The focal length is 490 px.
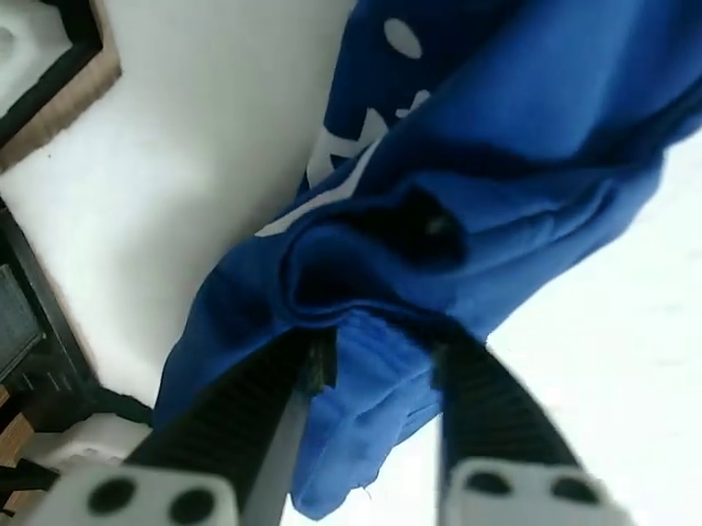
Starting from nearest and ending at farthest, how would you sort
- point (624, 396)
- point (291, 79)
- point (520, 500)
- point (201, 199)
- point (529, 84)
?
point (520, 500), point (529, 84), point (291, 79), point (201, 199), point (624, 396)

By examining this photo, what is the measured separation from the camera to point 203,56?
5.20 inches

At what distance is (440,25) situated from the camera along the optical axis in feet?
0.38

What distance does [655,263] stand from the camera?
0.509 ft

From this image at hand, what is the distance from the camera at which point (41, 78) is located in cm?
13.2

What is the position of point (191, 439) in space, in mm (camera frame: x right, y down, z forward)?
(-30, 31, 88)

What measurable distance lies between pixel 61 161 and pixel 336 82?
0.291 feet

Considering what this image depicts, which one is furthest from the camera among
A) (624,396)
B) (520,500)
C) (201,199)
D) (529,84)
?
(624,396)

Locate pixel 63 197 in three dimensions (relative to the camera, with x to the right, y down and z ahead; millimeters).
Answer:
(-95, -21, 158)

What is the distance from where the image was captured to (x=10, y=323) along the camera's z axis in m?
0.17

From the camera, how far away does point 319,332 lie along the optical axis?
4.93 inches

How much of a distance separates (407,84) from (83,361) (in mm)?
166

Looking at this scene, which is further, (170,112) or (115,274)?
(115,274)

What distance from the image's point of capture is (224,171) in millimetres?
149

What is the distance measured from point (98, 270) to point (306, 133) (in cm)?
9.1

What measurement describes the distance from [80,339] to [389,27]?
0.529 feet

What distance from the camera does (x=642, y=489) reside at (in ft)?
0.70

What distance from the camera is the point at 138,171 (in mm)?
151

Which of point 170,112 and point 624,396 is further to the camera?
point 624,396

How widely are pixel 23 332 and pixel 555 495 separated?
0.604ft

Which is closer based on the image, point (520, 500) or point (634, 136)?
point (520, 500)

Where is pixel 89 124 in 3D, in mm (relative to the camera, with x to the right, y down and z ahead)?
(-79, -40, 144)

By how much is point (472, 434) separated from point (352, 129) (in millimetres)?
84
